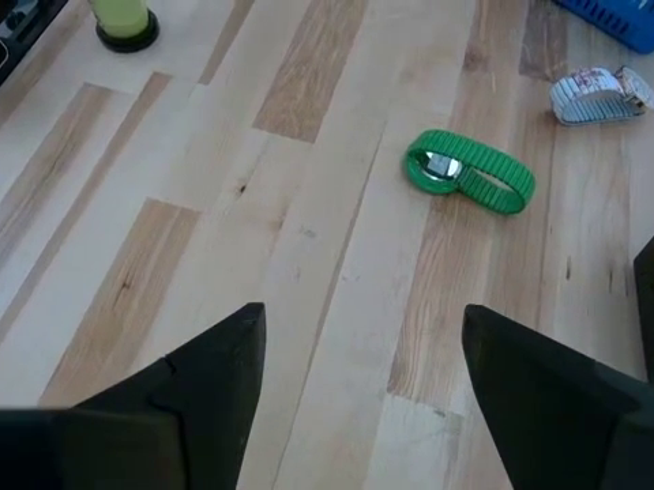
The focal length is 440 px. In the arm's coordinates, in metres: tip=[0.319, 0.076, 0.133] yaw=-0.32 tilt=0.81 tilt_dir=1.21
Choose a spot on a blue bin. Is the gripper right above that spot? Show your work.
Blue bin: at (632, 29)
Spot straight below the gripper: (329, 397)
Gap right in the picture: about 0.239 m
Gap up in the picture: about 0.277 m
Picture right, in the arm's axes = (cos(yaw), sin(yaw)) = (cos(-0.32), sin(-0.32)) = (0.949, -0.315)
Picture up, in the arm's axes = (-sin(yaw), cos(yaw)) = (0.315, 0.949)
Move = gap right * picture right + gap up * picture up = 0.239 * (0.949, -0.315) + 0.277 * (0.315, 0.949) = (0.314, 0.188) m
New position = tip + move = (0.319, 0.076) + (0.314, 0.188) = (0.633, 0.264) m
Length of the move = sqrt(0.314^2 + 0.188^2) = 0.366 m
Lined up (within 0.02 m)? 0.366 >= 0.02, so no
